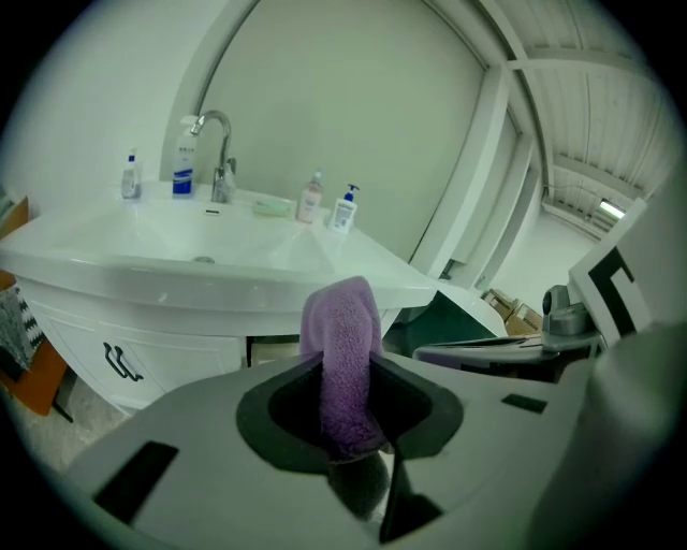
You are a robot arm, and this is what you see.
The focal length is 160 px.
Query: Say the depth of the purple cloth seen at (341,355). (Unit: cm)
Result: 8.2
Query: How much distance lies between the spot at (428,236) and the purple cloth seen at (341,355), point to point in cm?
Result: 135.0
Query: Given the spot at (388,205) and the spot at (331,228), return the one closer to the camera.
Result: spot at (331,228)
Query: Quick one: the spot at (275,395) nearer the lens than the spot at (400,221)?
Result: Yes
